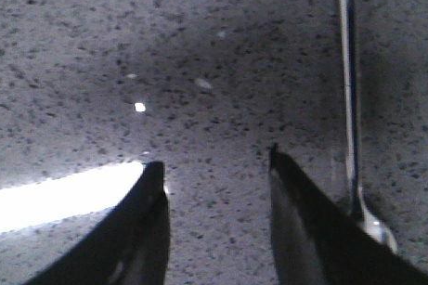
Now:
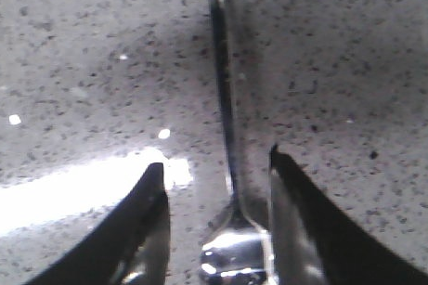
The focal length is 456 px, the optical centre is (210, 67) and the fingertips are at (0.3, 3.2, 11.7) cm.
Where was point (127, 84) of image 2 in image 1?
[250, 78]
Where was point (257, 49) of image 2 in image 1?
[376, 50]
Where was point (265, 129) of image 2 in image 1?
[379, 128]
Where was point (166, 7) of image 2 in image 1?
[293, 6]
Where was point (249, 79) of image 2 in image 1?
[366, 78]
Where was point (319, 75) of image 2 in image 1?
out of view
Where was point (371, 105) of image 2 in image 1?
out of view
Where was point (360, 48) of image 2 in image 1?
out of view
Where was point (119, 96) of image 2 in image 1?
[241, 88]
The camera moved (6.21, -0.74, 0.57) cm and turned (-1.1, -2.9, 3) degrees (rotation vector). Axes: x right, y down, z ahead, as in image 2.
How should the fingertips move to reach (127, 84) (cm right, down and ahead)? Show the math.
In image 1: (250, 78)
Lens distortion: small
Corrected for the turn = (250, 78) rotated by (1.1, 2.9, -3) degrees = (274, 67)
Parallax in x = 274 - 127 = 147 px
Pixels from centre = 274 - 210 = 64 px
Depth = (focal length * move right - pixels from centre * move ahead) / parallax = (456 * 6.21 - 64 * 0.57) / 147 = (2831.76 - 36.48) / 147 = 2795.28 / 147 = 19.0 cm
Right of the camera = (x - centre x) * depth / focal length = (127 - 210) * 19.0 / 456 = -3.5 cm
Down from the camera = (y - centre y) * depth / focal length = (84 - 67) * 19.0 / 456 = 0.7 cm
Offset = (right, down, depth) - fingertips = (-3.5, 0.7, 19.0) - (0.3, 3.2, 11.7) = (-3.8, -2.5, 7.3) cm
Would closing now pinch that exact spot? no
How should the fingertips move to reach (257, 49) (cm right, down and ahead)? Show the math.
In image 1: (376, 50)
Lens distortion: small
Corrected for the turn = (376, 50) rotated by (1.1, 2.9, -3) degrees = (401, 31)
Parallax in x = 401 - 257 = 144 px
Pixels from centre = 401 - 210 = 191 px
Depth = (focal length * move right - pixels from centre * move ahead) / parallax = (456 * 6.21 - 191 * 0.57) / 144 = (2831.76 - 108.87) / 144 = 2722.89 / 144 = 18.9 cm
Right of the camera = (x - centre x) * depth / focal length = (257 - 210) * 18.9 / 456 = 1.9 cm
Down from the camera = (y - centre y) * depth / focal length = (49 - 67) * 18.9 / 456 = -0.7 cm
Offset = (right, down, depth) - fingertips = (1.9, -0.7, 18.9) - (0.3, 3.2, 11.7) = (1.6, -3.9, 7.2) cm
Would closing now pinch that exact spot? no
